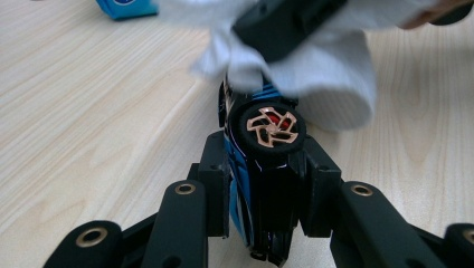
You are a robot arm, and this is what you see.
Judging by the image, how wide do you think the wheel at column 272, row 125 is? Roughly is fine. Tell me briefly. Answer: roughly 2 cm
